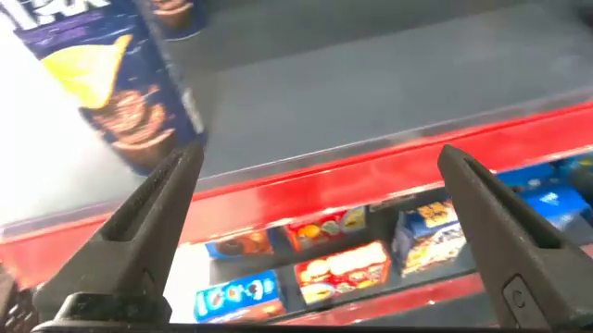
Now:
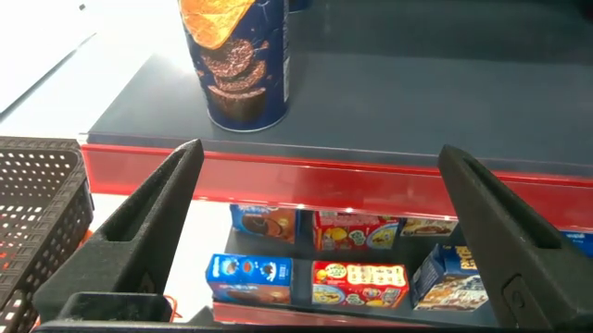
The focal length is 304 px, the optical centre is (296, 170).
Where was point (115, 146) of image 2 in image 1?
[35, 232]
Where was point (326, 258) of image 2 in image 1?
[307, 257]
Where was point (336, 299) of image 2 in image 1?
[328, 293]
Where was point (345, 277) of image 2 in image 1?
[328, 271]
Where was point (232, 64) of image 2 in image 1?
[125, 117]
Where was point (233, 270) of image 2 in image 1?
[219, 302]
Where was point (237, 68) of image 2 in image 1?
[133, 119]
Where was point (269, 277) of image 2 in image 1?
[256, 296]
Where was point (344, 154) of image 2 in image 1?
[271, 167]
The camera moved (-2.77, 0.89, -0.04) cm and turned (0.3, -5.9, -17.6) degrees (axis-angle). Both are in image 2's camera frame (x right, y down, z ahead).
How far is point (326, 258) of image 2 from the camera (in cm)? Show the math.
In image 1: (307, 257)
Lens distortion: small
Corrected for the turn = (307, 257) rotated by (-0.3, 5.9, 17.6) degrees = (311, 263)
Disparity in x = 311 − 326 = -15 px
Pixels from centre = 311 − 296 = 15 px
Depth = (focal length × move right − pixels from centre × move ahead) ÷ disparity = (304 × (-2.77) − 15 × (-0.04)) ÷ (-15) = (-842.08 − (-0.6)) ÷ (-15) = -841.48 ÷ (-15) = 56.1 cm
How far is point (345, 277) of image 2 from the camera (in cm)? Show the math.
In image 1: (328, 271)
Lens distortion: small
Corrected for the turn = (328, 271) rotated by (-0.3, 5.9, 17.6) degrees = (327, 284)
Disparity in x = 327 − 345 = -18 px
Pixels from centre = 327 − 296 = 31 px
Depth = (focal length × move right − pixels from centre × move ahead) ÷ disparity = (304 × (-2.77) − 31 × (-0.04)) ÷ (-18) = (-842.08 − (-1.24)) ÷ (-18) = -840.84 ÷ (-18) = 46.7 cm
